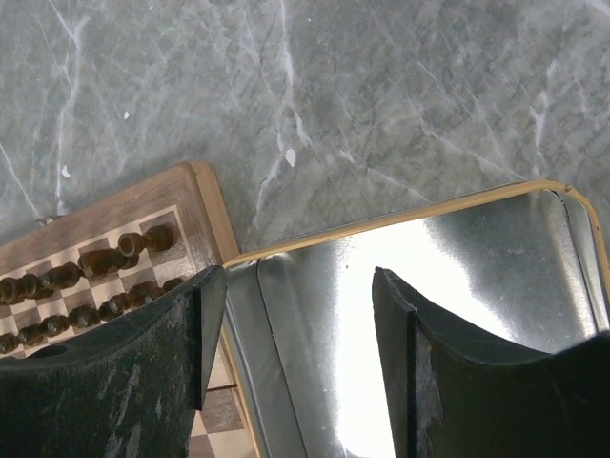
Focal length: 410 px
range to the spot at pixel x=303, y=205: 260 mm
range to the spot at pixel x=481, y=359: 66 mm
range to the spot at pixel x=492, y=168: 217 mm
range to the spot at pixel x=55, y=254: 310 mm
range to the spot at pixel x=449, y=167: 225 mm
